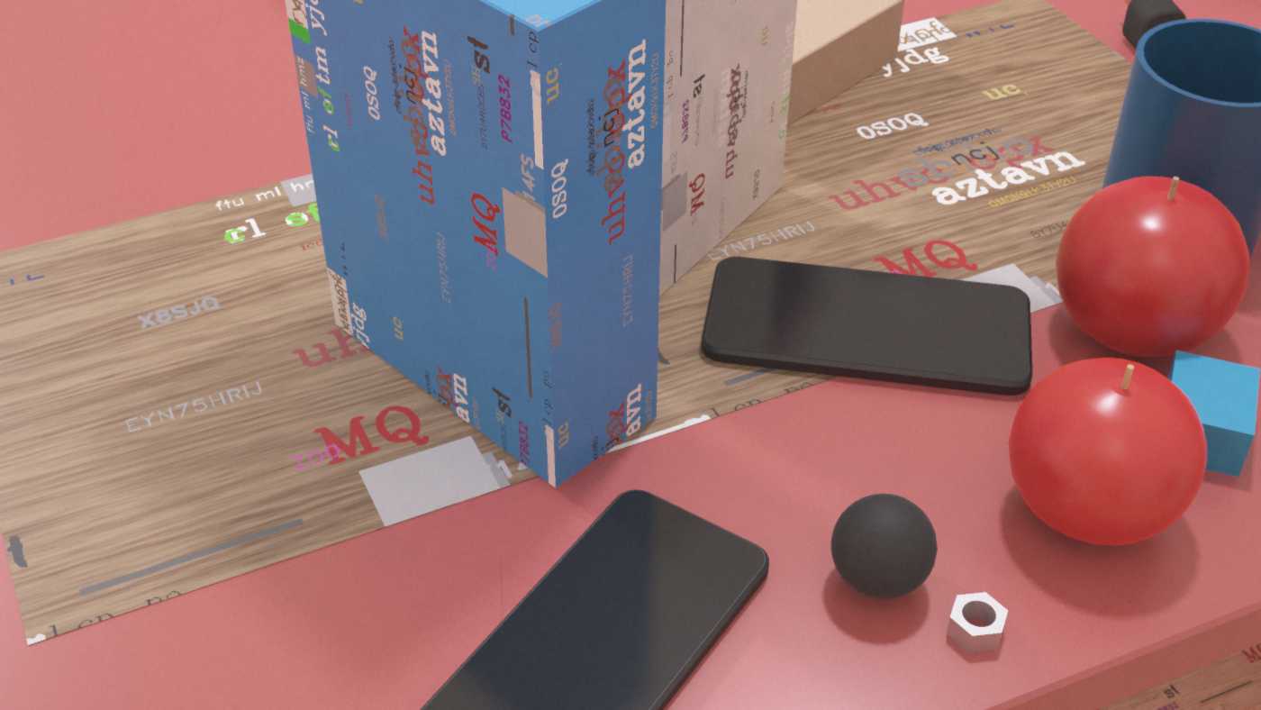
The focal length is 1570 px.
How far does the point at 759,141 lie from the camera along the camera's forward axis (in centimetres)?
75.8

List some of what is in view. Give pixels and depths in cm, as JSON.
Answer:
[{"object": "nut", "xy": [980, 611], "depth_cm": 59.1}, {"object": "phone", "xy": [870, 325], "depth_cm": 70.9}]

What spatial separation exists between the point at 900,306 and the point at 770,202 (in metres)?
0.106

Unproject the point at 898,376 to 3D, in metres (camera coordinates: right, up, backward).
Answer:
(0.117, -0.009, -0.688)

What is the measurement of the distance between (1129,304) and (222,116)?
1.582ft

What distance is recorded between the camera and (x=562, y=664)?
567 mm

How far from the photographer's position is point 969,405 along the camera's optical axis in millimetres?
682

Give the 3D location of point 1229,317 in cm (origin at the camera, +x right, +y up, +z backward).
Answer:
(25.7, 1.6, -67.5)

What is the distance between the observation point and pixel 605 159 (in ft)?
1.840

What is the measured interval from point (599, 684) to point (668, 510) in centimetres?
8.8

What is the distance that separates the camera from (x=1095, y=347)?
0.712m

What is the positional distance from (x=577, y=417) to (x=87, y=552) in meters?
0.199

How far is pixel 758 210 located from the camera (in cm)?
78.7

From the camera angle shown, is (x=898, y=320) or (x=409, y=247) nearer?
(x=409, y=247)

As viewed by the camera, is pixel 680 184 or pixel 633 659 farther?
pixel 680 184

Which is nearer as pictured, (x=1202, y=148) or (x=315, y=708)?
(x=315, y=708)

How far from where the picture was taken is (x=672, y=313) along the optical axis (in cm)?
72.7

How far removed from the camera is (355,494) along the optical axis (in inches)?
25.21
